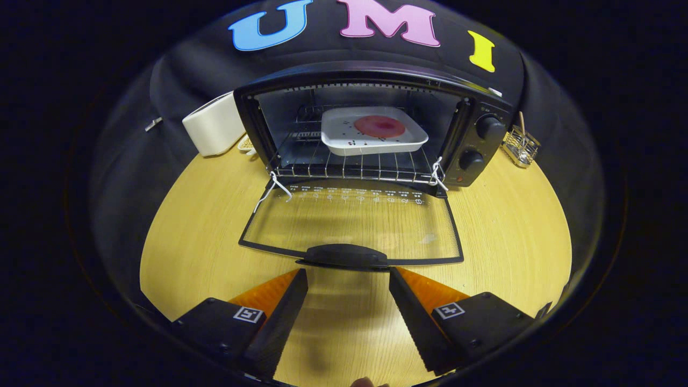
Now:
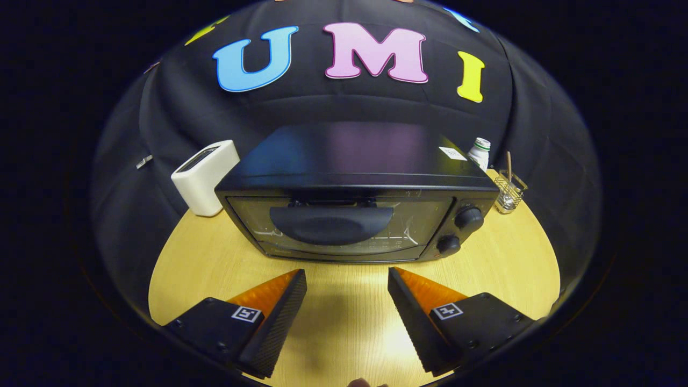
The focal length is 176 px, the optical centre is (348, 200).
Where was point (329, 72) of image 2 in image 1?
[343, 31]
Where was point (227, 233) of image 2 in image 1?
[233, 168]
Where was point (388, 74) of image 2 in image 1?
[401, 37]
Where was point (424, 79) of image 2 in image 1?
[437, 44]
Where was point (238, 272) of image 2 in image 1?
[239, 202]
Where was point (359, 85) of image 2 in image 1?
[374, 42]
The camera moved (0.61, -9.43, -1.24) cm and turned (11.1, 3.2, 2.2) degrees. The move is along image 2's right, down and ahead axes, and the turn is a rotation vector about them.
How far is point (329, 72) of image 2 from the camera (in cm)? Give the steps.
Match in image 1: (343, 31)
Lens distortion: too large to triangulate
Estimated depth ≈ 42.1 cm
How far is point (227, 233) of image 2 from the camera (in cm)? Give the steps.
Match in image 1: (233, 168)
Lens distortion: too large to triangulate
Estimated depth ≈ 33.0 cm
